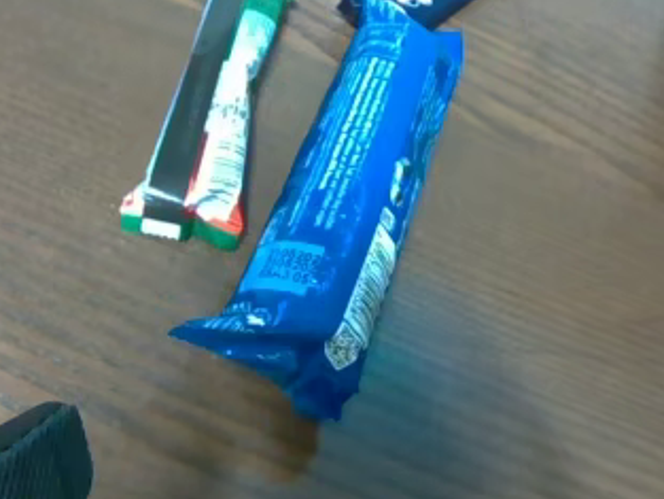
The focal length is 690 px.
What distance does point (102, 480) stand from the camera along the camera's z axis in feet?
0.643

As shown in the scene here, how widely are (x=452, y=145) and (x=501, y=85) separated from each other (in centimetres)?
5.5

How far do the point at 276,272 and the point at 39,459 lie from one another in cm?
10.9

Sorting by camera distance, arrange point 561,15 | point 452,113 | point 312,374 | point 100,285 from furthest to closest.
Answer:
point 561,15, point 452,113, point 100,285, point 312,374

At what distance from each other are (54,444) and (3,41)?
0.711 feet

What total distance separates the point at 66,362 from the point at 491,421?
0.441ft

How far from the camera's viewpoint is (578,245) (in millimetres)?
286

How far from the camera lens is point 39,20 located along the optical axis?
0.898 ft

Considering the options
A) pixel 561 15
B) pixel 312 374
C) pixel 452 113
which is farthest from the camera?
pixel 561 15

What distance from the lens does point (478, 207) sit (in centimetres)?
28.2

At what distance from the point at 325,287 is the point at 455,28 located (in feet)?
0.666

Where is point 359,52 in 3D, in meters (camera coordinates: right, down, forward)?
(0.011, -0.075, 0.256)

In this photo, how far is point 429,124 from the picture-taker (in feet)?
0.830

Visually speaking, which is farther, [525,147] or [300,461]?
[525,147]

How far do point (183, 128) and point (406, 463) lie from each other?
0.439ft

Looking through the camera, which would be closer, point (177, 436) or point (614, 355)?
point (177, 436)

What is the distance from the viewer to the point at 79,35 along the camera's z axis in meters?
0.275

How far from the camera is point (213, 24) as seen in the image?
0.270 metres

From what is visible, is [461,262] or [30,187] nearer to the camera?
[30,187]

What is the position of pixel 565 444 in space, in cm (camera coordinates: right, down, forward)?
(8.1, 6.7, 23.5)

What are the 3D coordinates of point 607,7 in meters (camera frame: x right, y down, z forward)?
(0.168, -0.147, 0.394)

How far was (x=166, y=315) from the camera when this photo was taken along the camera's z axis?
224 millimetres

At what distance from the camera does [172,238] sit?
238mm
